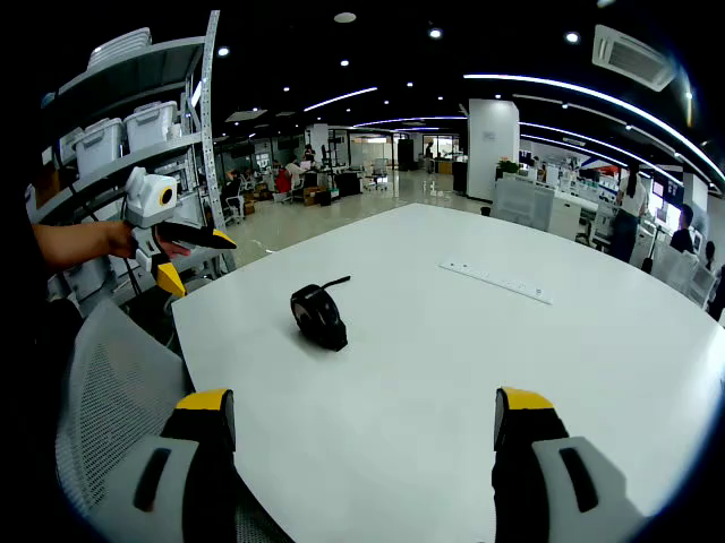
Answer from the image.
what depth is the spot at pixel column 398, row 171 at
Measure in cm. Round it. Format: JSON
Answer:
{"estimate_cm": 553}
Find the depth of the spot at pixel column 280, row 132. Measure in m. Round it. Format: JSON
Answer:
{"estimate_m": 5.10}
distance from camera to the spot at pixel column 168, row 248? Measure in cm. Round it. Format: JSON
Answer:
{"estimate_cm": 28}
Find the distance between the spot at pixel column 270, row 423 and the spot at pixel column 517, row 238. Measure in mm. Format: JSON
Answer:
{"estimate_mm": 887}
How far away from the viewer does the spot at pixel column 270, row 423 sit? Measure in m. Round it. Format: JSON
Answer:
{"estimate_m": 0.24}
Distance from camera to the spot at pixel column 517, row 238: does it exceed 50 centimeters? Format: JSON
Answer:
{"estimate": true}
